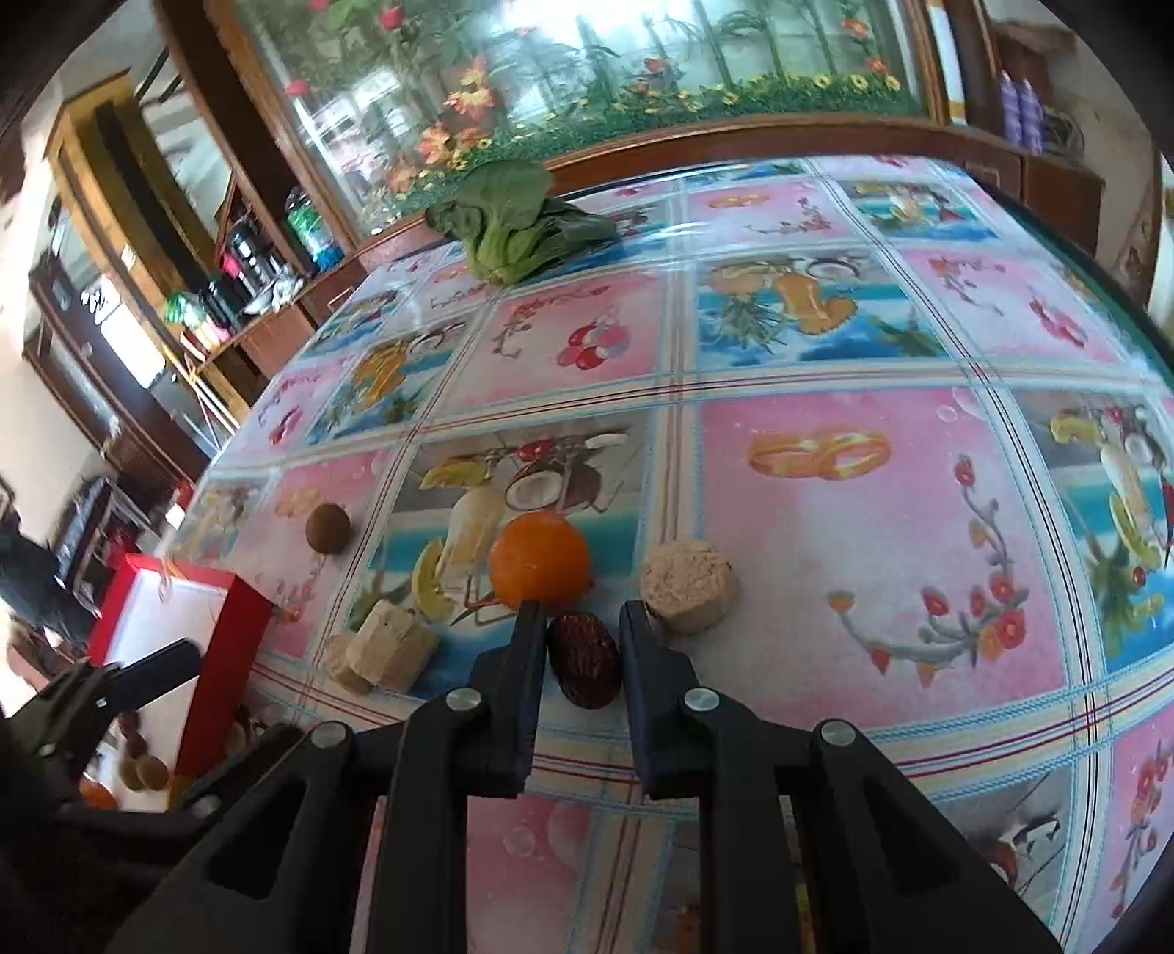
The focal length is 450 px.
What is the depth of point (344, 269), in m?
1.163
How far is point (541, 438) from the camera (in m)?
0.199
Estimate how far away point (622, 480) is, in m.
0.168
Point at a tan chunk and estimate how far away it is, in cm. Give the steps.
Pixel: (687, 581)
Edge pixels: (654, 547), (721, 618)
Span in pixels = √((721 − 654)² + (618 − 547)²) = 98 px
True span ≈ 2.8 cm
Depth = focal length × true span ÷ span in pixels = 450 × 2.8 ÷ 98 = 12.9 cm
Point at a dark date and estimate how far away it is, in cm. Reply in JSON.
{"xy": [585, 654], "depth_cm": 10.8}
